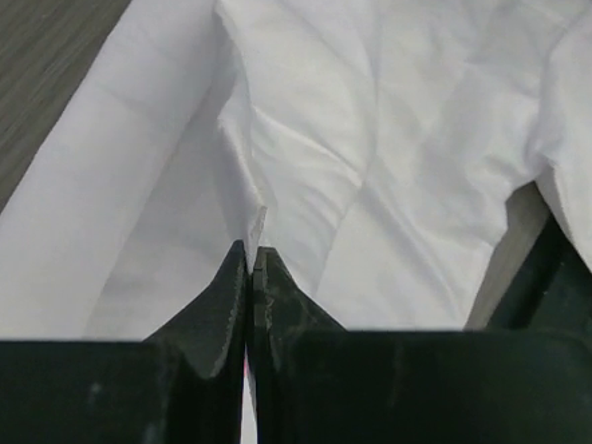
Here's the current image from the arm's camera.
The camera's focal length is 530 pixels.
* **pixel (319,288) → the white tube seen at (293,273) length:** Not in frame
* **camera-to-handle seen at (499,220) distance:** Can't see any handle
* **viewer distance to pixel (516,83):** 43.7 centimeters
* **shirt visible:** Yes
